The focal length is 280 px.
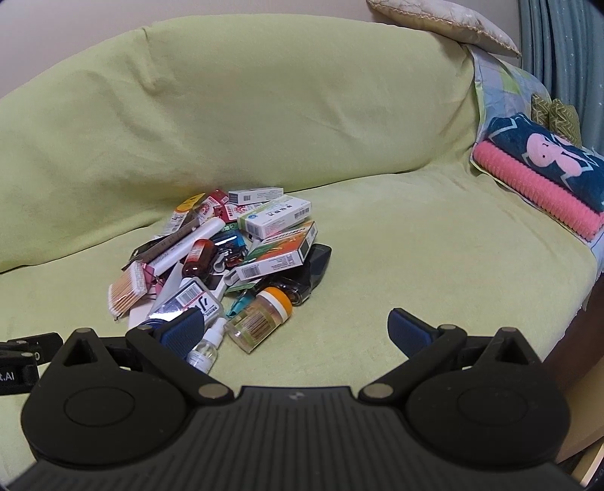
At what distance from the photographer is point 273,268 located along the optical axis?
0.324 meters

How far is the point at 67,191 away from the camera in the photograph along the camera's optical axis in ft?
1.504

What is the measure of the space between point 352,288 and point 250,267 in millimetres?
139

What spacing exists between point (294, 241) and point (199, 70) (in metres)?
0.411

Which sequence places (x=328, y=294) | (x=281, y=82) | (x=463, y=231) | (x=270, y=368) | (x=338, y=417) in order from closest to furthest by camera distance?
(x=338, y=417)
(x=270, y=368)
(x=328, y=294)
(x=463, y=231)
(x=281, y=82)

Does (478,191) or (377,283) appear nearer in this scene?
(377,283)

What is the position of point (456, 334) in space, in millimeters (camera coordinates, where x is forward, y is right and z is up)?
(79, 55, -32)

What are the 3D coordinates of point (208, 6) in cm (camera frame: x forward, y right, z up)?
(51.0, -21.6, 60.7)

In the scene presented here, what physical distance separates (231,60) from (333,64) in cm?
22.1

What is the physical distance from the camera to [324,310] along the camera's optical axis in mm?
340

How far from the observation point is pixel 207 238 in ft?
1.437

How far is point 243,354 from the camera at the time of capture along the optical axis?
30.2cm

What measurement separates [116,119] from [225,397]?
0.609 m

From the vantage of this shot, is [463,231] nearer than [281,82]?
Yes

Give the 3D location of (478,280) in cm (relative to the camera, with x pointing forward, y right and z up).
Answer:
(34.8, 27.9, -5.9)

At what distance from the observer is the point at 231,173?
0.591 m

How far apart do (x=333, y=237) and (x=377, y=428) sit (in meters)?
0.429

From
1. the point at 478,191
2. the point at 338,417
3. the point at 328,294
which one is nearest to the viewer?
the point at 338,417

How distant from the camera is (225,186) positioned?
60.5cm

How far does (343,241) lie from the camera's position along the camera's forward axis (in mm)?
456

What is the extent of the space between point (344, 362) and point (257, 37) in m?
0.599

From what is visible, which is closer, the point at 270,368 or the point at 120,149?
the point at 270,368

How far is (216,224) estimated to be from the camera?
0.447 m
